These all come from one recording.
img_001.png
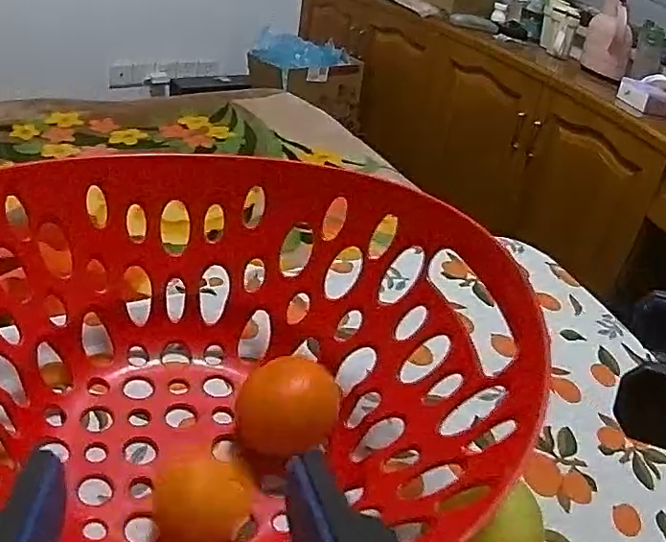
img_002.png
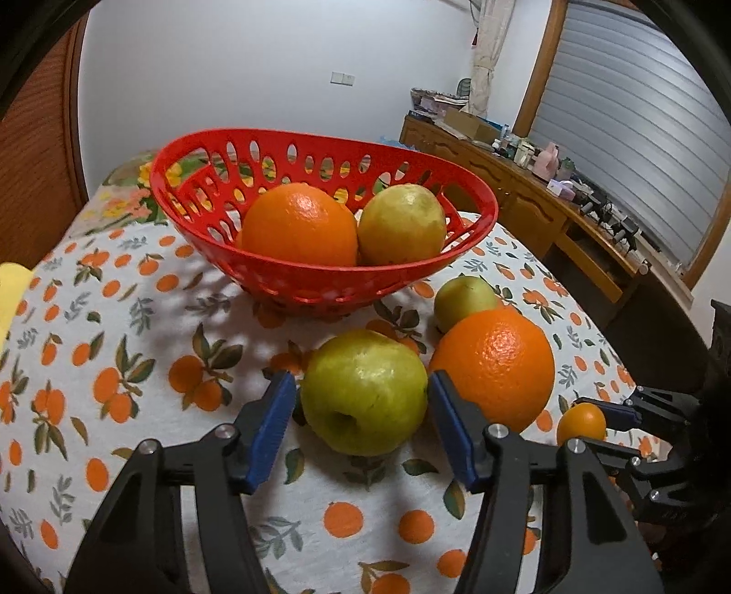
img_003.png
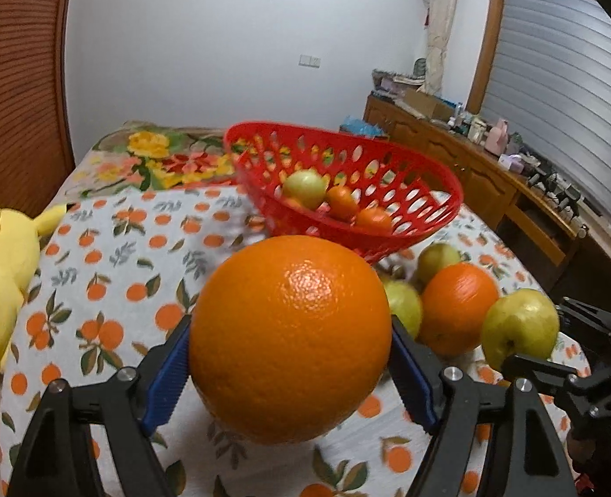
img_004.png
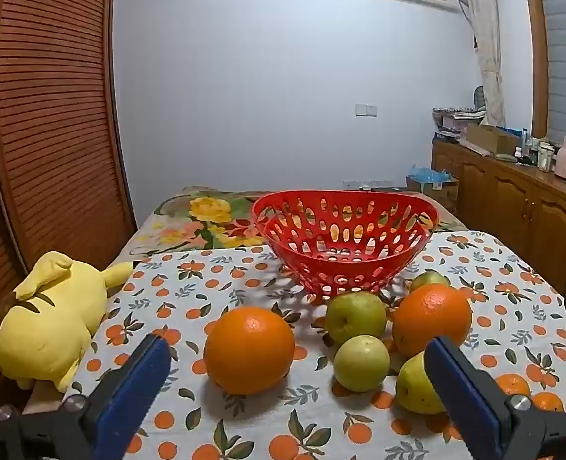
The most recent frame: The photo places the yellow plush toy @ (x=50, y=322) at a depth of 0.47 m.
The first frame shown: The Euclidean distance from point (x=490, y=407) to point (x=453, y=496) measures 0.15 m.
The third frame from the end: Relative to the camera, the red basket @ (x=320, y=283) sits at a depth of 0.12 m.
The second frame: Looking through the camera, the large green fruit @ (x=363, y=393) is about 0.11 m away.
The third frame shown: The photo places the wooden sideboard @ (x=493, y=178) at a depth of 1.14 m.
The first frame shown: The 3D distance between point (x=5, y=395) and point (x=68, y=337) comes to 0.05 m.
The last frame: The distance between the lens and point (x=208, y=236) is 1.19 m.
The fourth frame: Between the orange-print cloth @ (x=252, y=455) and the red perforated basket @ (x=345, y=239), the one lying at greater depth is the red perforated basket.
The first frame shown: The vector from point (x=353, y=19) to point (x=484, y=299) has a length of 1.77 m.
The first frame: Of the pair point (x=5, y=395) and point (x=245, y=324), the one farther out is point (x=245, y=324).
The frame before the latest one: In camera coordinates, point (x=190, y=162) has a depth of 0.98 m.
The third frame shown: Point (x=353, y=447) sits 0.14 m from the camera.
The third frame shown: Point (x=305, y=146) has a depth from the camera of 0.35 m.
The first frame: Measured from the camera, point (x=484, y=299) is 0.40 m away.
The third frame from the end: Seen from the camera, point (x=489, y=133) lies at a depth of 1.40 m.
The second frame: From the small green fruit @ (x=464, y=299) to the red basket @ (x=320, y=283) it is 0.11 m.
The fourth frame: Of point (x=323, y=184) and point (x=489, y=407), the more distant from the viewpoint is point (x=323, y=184).
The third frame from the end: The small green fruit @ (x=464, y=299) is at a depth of 0.19 m.
